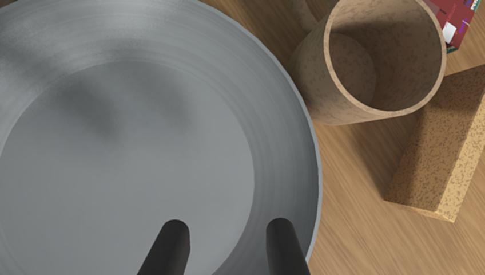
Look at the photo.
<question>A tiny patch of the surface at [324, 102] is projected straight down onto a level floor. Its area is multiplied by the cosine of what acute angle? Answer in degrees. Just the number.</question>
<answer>89</answer>
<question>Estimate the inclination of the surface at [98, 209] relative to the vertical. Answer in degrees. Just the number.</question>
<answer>90</answer>
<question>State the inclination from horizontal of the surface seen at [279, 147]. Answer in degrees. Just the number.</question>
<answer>34</answer>
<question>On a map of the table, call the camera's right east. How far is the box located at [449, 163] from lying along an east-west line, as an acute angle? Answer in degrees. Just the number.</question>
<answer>63</answer>
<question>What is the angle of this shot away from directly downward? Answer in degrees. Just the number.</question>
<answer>11</answer>
